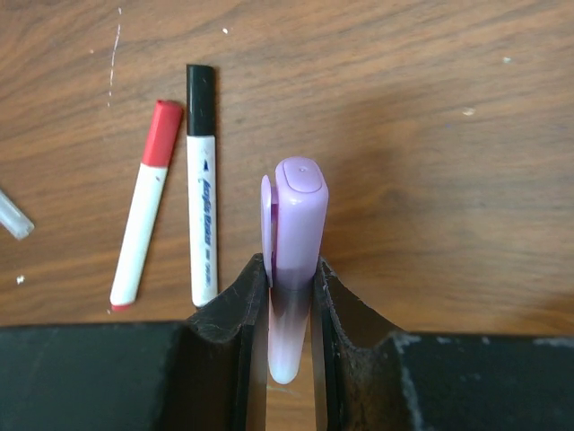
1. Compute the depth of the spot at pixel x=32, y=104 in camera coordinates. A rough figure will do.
0.19 metres.
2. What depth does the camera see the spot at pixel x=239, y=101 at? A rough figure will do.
0.16 metres.
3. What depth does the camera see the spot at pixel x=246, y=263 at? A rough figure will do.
0.18 metres.
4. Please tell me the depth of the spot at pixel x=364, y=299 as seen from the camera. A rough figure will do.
0.17 metres.
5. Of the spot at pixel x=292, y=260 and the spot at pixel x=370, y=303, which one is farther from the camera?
The spot at pixel x=370, y=303.
